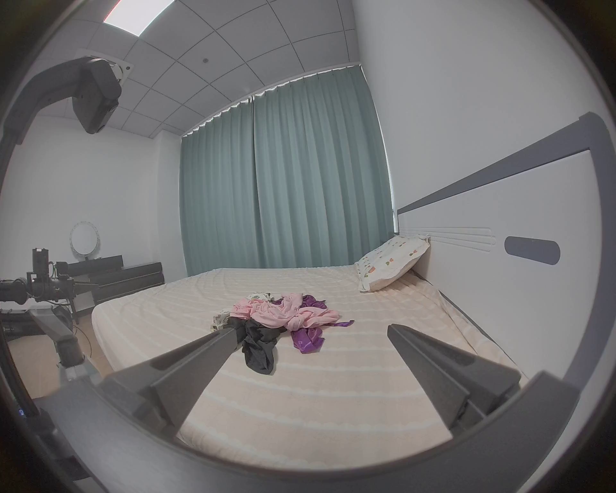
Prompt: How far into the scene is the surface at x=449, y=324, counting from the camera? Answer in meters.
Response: Approximately 0.40 metres.

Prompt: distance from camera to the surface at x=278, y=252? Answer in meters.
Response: The surface at x=278, y=252 sits about 2.04 metres away.

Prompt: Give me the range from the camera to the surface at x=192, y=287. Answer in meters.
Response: The depth is 1.15 metres.

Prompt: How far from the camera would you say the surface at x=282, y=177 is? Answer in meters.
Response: Maybe 1.91 metres.

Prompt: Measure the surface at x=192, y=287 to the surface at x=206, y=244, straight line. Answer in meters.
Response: 1.51 metres or so.

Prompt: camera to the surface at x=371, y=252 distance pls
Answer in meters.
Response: It's roughly 1.31 metres from the lens.

